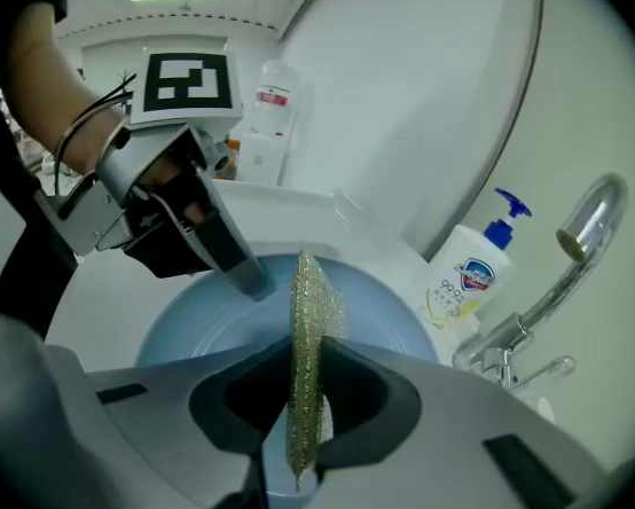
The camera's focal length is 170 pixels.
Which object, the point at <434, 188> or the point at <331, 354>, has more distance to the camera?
The point at <434, 188>

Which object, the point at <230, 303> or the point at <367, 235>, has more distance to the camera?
The point at <367, 235>

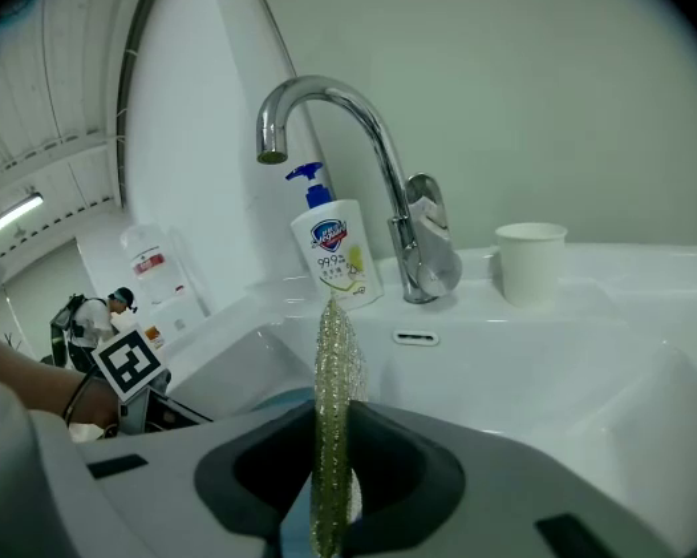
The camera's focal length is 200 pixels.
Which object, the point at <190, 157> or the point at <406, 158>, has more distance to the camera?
The point at <190, 157>

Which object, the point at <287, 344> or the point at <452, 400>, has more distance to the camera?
The point at <287, 344>

